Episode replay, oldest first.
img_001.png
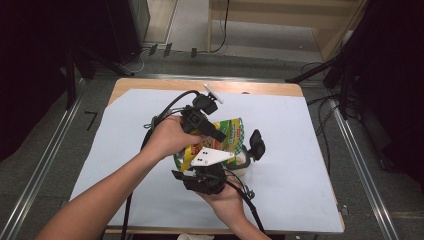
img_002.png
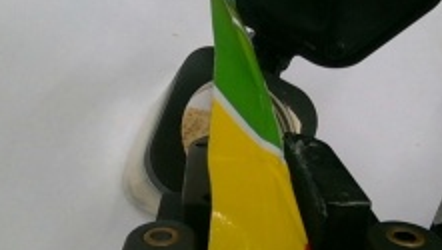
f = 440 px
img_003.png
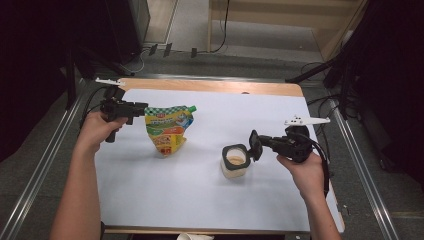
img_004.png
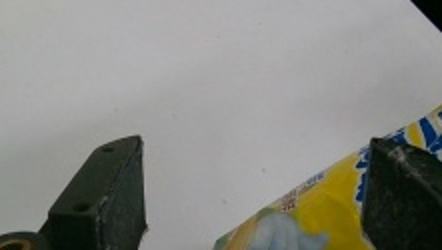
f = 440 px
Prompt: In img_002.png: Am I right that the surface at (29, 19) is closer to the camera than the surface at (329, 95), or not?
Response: Yes.

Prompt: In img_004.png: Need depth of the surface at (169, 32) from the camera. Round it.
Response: 0.34 m or so.

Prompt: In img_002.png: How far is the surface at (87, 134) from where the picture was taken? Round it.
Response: It's about 0.26 m away.

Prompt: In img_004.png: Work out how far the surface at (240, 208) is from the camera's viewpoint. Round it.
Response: About 0.27 m.

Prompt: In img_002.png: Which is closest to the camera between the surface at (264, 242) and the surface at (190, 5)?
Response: I'd say the surface at (264, 242).

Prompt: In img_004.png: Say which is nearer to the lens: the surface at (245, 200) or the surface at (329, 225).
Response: The surface at (329, 225), it seems.

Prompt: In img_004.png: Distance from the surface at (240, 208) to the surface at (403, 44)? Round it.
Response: My estimate is 0.34 m.

